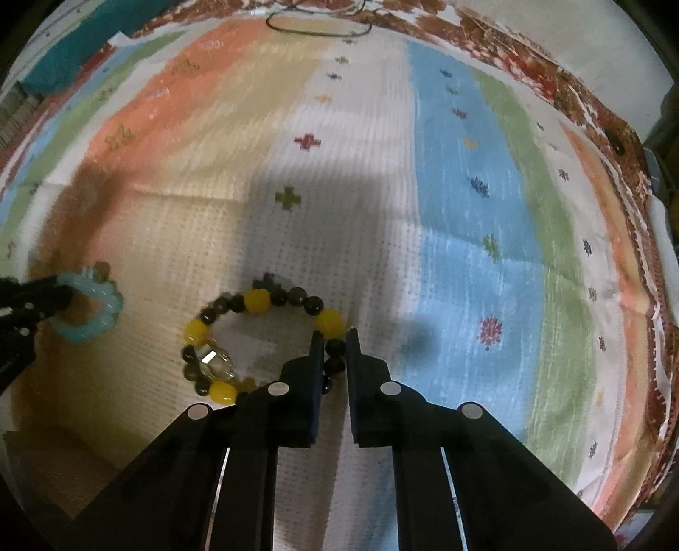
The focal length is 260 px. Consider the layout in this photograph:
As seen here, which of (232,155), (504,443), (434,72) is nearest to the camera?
(504,443)

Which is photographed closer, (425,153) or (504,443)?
(504,443)

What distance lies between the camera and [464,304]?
147 millimetres

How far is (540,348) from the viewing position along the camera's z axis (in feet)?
0.48

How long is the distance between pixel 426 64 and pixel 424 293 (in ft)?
1.10

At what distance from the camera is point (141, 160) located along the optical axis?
152 millimetres

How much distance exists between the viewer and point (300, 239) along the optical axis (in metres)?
0.15

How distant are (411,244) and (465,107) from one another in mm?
221

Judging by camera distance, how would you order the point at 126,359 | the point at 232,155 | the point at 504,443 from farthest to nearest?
1. the point at 232,155
2. the point at 126,359
3. the point at 504,443

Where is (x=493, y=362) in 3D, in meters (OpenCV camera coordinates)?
(0.099, 0.054, 0.139)

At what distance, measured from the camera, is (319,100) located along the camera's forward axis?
193 millimetres

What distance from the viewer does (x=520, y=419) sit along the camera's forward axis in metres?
0.13

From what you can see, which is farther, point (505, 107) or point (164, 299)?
point (505, 107)

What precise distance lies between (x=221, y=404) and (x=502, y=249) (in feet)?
0.68

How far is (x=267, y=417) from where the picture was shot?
0.07m

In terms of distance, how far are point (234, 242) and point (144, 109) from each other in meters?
0.21

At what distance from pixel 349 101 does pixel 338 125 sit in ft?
0.14

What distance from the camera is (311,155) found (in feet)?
0.55

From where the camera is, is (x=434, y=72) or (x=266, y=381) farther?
(x=434, y=72)

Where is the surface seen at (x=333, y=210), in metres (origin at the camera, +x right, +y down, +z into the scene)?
(-0.003, -0.041, 0.156)

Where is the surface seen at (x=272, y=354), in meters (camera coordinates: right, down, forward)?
(-0.034, 0.040, 0.127)

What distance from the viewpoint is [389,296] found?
14.2 cm

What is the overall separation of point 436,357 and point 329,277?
0.250ft
